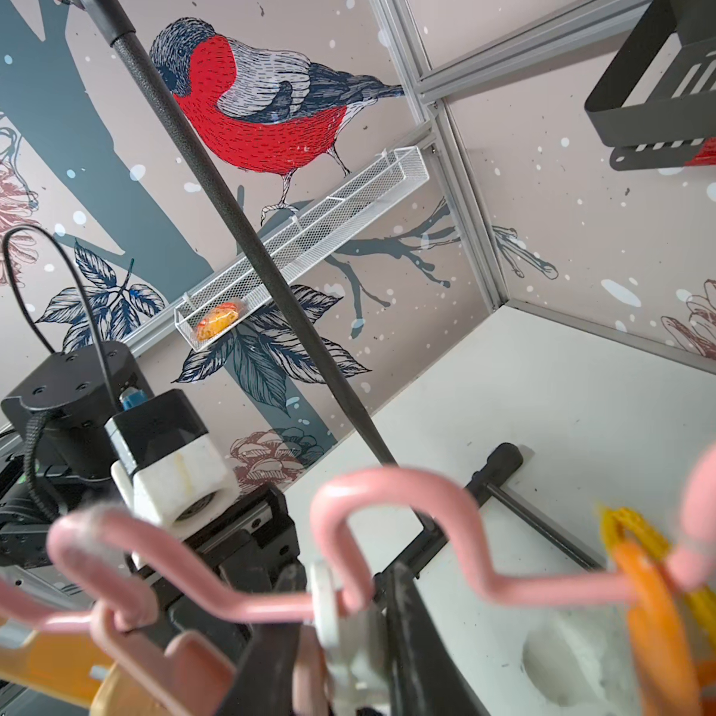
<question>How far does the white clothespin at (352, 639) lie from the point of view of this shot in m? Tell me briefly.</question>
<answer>Depth: 0.076 m.</answer>
